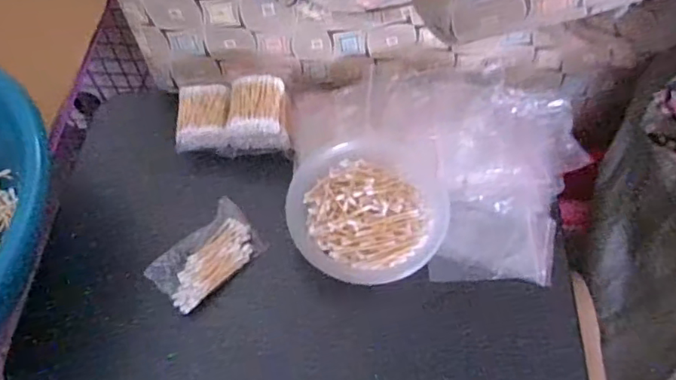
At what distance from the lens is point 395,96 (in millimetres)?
648

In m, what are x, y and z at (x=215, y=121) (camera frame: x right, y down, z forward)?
(-0.144, -0.081, 0.628)

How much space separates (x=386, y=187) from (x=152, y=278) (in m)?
0.265

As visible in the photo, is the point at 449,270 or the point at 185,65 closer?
the point at 449,270

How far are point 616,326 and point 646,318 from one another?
5.2cm

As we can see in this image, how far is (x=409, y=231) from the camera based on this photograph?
21.84 inches

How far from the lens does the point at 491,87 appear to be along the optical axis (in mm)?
622

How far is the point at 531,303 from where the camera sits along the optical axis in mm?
570

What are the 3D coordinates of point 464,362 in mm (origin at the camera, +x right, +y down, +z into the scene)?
(134, 183, 561)

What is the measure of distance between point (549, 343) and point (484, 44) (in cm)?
36.9

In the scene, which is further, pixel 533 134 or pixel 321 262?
pixel 533 134

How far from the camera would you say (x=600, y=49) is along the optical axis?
27.37 inches

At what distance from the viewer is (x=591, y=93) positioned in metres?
0.748

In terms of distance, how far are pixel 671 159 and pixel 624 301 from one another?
0.234 meters

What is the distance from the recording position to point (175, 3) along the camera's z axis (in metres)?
0.581

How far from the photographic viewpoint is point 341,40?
643mm

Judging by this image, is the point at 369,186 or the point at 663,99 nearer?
the point at 369,186

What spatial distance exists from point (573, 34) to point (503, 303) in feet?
1.201

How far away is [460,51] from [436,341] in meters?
0.364

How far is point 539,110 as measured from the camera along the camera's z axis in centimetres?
64.4

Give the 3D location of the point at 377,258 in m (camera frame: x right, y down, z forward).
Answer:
(0.041, 0.071, 0.547)
